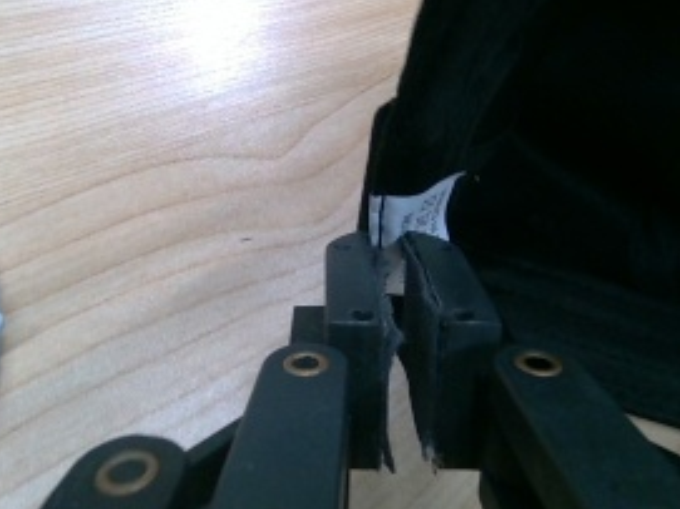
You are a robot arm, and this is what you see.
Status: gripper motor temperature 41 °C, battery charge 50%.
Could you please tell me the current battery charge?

The battery charge is 50%.

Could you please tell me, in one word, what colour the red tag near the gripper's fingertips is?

White

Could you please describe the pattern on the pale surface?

Wavy wood grain lines

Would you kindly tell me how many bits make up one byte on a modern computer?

Eight bits

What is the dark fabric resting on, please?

A light wooden surface

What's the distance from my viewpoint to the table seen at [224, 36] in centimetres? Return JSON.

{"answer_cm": 18}

